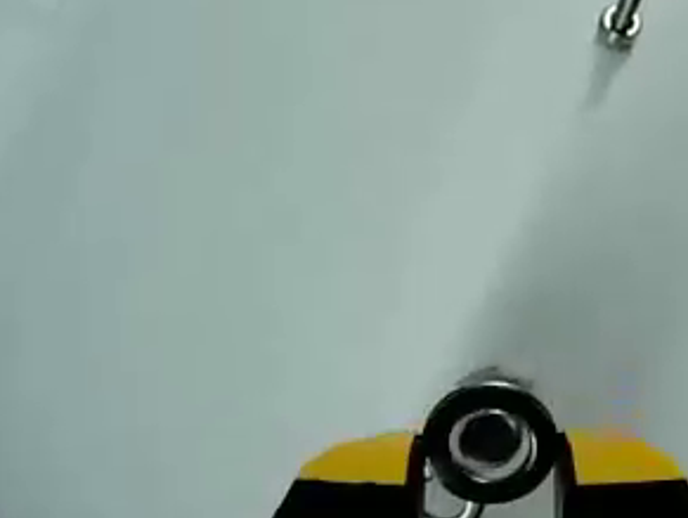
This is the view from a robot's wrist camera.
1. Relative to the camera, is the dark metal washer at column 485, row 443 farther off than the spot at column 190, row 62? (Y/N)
N.
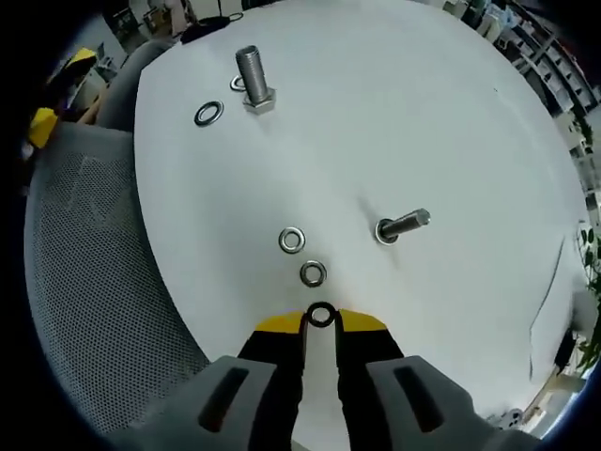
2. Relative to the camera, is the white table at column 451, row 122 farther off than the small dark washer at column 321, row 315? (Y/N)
Y.
